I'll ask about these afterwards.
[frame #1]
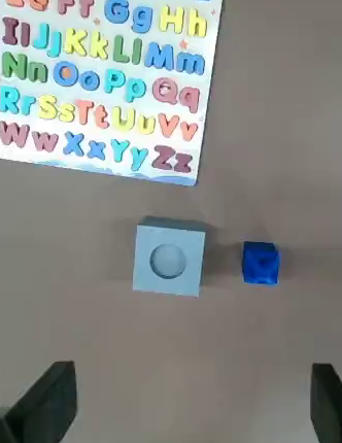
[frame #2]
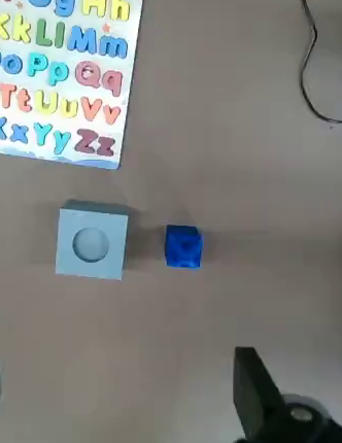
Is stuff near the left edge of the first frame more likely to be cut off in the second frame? yes
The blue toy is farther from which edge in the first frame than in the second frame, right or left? left
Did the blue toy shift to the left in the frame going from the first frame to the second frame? yes
